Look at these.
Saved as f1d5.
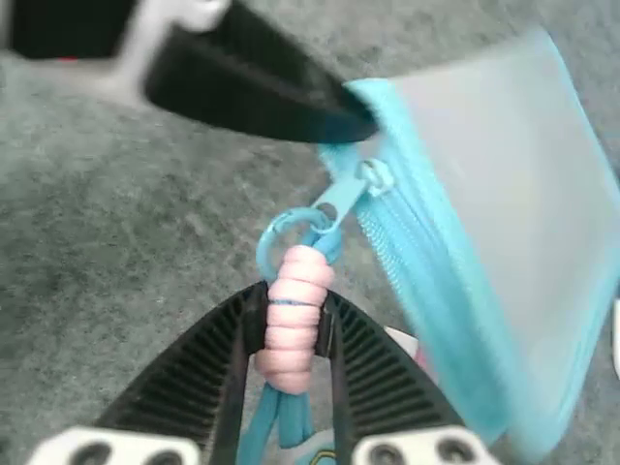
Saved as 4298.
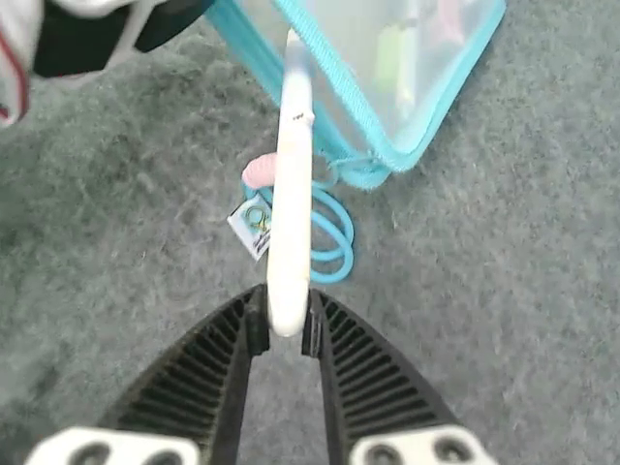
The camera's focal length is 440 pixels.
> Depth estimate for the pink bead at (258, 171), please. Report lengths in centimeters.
21.2 centimetres, roughly.
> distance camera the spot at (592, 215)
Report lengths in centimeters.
Estimated at 31.5 centimetres.
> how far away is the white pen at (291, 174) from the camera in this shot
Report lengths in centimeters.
Around 14.6 centimetres.
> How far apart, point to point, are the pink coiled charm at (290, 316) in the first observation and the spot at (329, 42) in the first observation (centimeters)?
Approximately 19.3 centimetres.
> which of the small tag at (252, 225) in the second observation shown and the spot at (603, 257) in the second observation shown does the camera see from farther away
Looks like the spot at (603, 257) in the second observation shown.
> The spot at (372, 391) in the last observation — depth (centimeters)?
I'd estimate 9.3 centimetres.
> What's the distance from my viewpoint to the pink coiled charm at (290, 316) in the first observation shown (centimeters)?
Close to 12.4 centimetres.
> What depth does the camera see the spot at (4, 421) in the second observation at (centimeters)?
Looks like 22.4 centimetres.
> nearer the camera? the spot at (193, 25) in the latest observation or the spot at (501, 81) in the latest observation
Closer: the spot at (193, 25) in the latest observation
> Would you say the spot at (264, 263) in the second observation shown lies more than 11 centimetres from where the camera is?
Yep.
